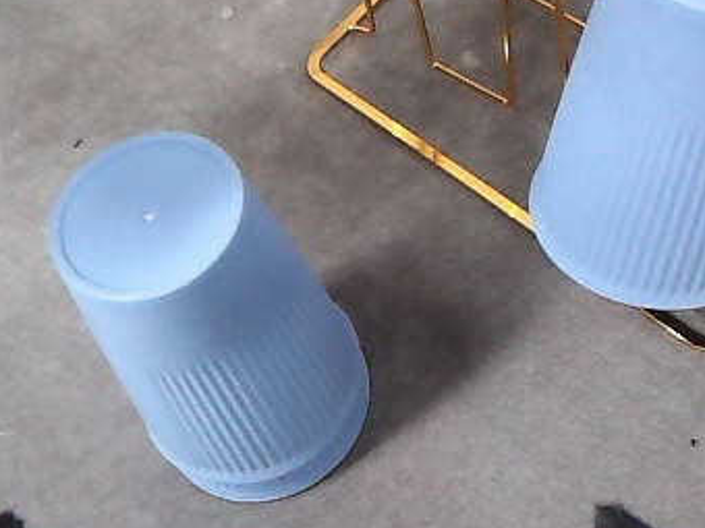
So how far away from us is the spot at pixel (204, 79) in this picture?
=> About 45 centimeters.
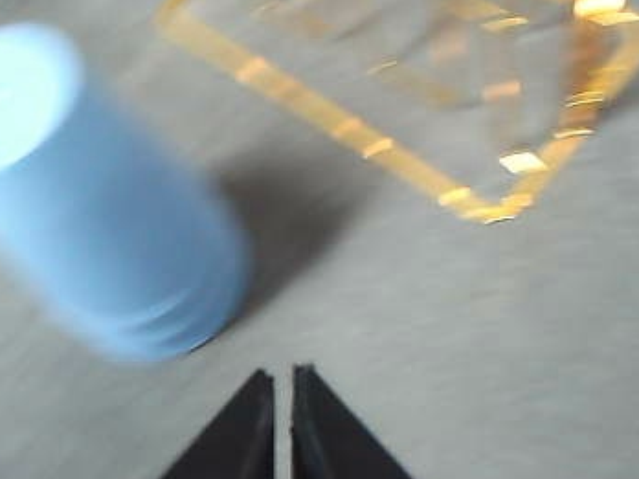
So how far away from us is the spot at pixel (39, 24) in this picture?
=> About 47 centimeters.
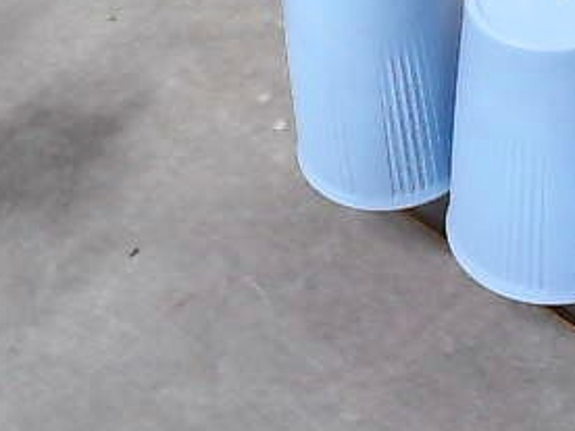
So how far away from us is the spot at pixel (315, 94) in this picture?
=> About 35 centimeters.
